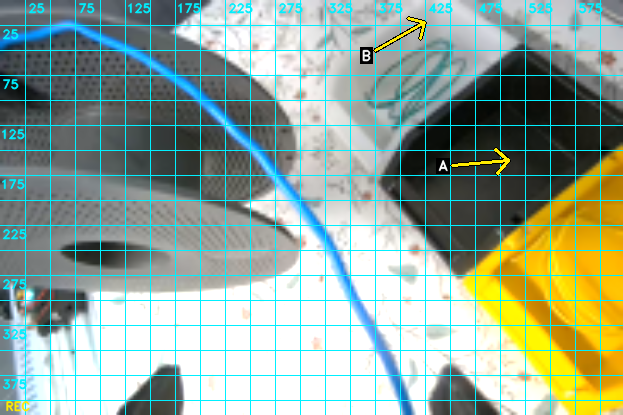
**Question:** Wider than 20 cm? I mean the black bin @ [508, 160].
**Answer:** nope

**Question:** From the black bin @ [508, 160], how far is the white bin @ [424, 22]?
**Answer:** approximately 17.6 cm

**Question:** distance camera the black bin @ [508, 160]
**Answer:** approximately 38.0 cm

